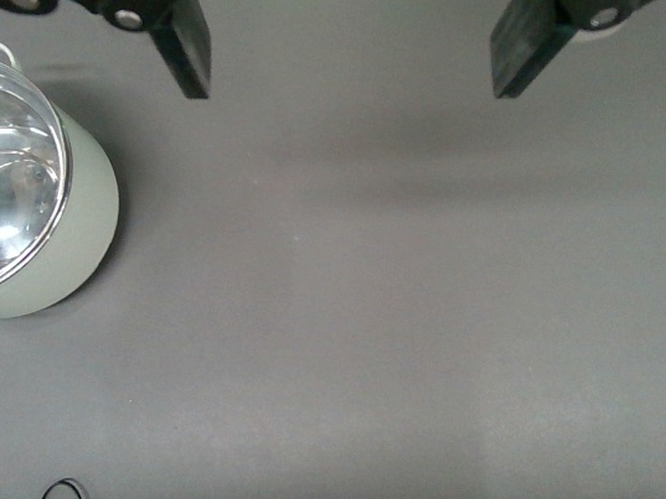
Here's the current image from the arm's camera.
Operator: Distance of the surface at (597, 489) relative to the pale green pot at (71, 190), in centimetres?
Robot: 63.4
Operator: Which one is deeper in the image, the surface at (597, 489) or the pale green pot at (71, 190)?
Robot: surface at (597, 489)
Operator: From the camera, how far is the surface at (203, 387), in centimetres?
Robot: 53.6
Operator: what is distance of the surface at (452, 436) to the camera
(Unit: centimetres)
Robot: 53.3
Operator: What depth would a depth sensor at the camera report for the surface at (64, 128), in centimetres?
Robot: 45.5
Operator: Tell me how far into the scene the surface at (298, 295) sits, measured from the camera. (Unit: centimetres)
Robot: 56.0
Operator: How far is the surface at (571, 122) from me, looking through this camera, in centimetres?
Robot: 61.4
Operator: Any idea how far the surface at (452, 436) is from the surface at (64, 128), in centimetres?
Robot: 51.6
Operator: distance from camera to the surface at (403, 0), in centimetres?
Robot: 64.3
